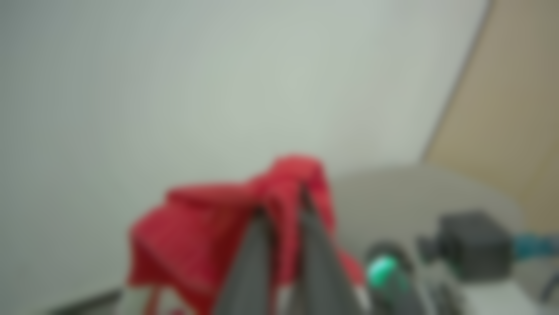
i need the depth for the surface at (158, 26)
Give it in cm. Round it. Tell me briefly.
The depth is 40 cm.

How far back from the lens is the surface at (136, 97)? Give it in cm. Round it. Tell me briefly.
43 cm from the camera.

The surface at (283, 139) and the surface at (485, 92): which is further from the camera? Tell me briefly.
I'd go with the surface at (485, 92).

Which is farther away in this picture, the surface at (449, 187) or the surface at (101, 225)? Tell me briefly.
I think the surface at (449, 187).

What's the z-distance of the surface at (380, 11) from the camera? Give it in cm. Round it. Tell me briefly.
About 72 cm.

